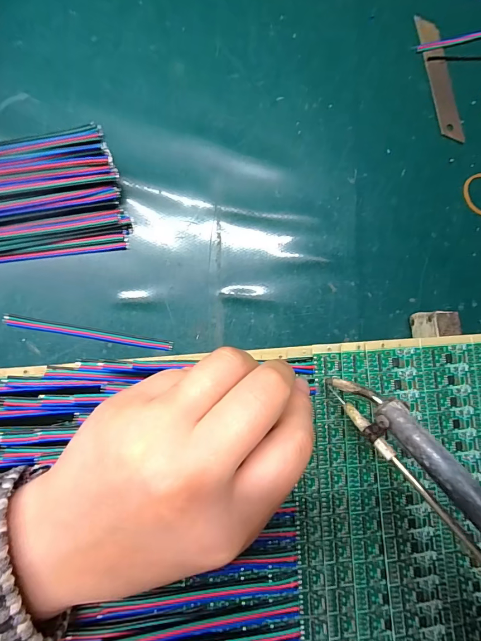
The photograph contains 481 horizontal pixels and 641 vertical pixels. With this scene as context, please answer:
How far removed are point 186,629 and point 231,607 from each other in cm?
2.5

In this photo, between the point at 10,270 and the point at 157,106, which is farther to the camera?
the point at 157,106

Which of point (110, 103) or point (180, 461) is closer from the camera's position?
point (180, 461)

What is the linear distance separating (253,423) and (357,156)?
220 millimetres

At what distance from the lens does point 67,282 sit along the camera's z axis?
0.721 feet

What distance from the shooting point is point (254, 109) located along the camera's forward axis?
248 millimetres

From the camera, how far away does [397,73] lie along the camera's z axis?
0.874ft

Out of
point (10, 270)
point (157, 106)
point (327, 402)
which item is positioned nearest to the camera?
point (327, 402)

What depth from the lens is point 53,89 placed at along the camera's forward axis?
0.23 meters

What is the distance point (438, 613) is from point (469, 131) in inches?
12.42

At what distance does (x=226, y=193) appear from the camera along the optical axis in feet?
0.78

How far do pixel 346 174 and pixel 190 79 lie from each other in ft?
0.41

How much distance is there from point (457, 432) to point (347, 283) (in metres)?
0.11

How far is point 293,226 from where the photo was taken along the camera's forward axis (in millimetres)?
244

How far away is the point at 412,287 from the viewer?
25.5 cm

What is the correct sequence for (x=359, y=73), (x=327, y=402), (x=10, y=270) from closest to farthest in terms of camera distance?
(x=327, y=402) < (x=10, y=270) < (x=359, y=73)

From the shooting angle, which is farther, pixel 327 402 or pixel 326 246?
pixel 326 246

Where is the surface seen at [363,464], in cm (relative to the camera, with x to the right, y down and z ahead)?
(6.5, 7.6, 18.9)

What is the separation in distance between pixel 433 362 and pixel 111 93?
260 mm

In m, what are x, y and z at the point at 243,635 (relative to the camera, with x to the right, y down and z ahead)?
(0.002, 0.161, 0.182)

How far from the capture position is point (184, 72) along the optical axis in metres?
0.24

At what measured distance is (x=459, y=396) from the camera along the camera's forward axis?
198 millimetres

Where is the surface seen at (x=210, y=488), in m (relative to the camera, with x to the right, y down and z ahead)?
(-0.010, 0.054, 0.114)
